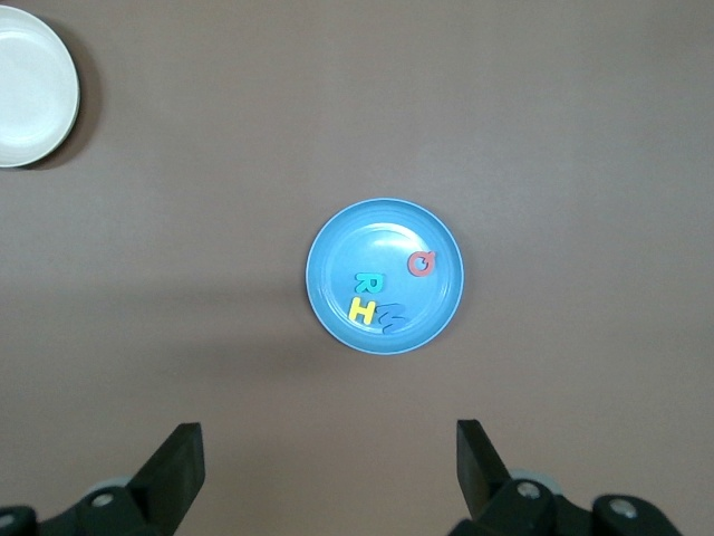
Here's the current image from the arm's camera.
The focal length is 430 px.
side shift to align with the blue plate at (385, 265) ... right 1.9 inches
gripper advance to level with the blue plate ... 15.7 inches
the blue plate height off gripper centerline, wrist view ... up 0.8 inches
